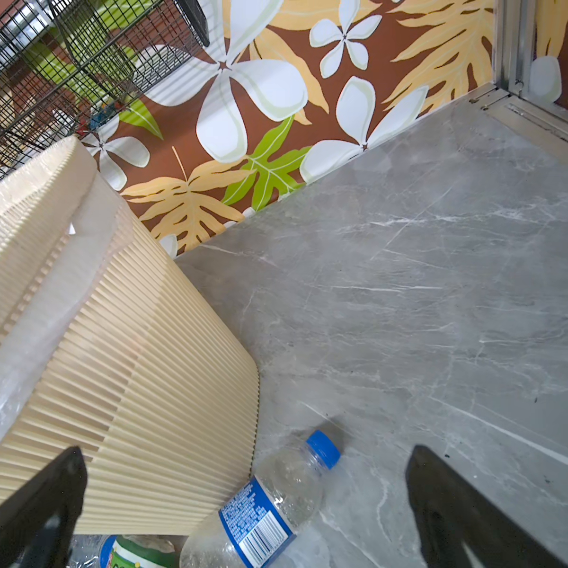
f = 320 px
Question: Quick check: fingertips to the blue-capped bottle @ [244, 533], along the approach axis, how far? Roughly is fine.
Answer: About 8 centimeters.

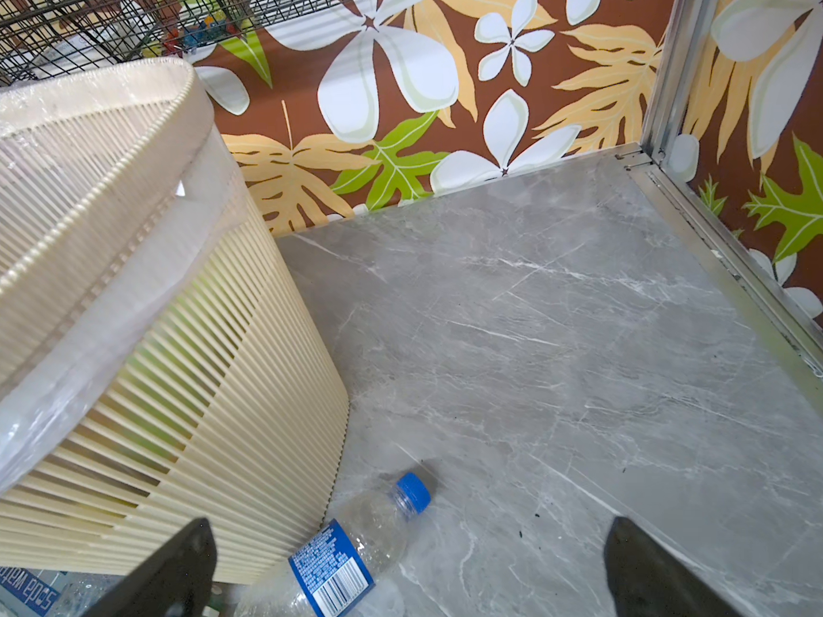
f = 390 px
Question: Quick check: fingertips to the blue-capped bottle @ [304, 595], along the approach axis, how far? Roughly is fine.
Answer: About 11 centimeters.

